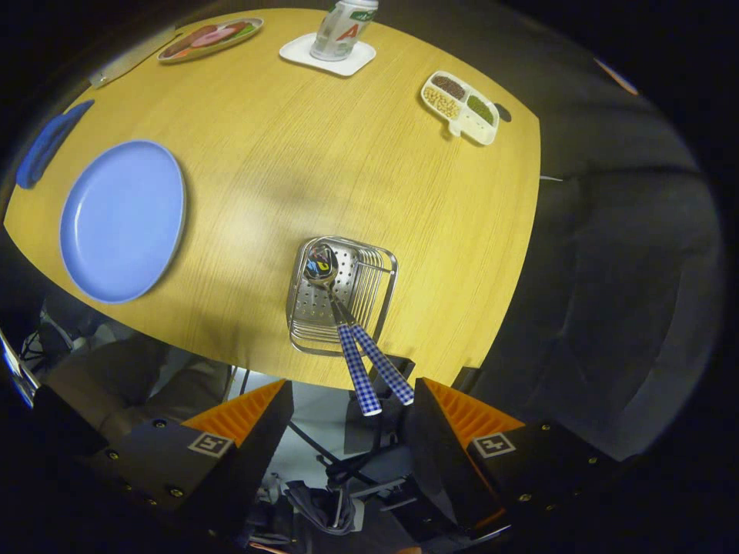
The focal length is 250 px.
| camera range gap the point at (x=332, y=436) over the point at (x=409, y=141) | 69 cm |
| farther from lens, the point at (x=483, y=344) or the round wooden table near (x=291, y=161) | the point at (x=483, y=344) |
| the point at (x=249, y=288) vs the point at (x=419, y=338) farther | the point at (x=419, y=338) |
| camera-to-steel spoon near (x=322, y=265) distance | 28 cm |
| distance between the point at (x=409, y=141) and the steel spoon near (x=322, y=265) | 23 cm |
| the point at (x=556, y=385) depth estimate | 43 cm |
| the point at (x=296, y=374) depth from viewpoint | 29 cm |
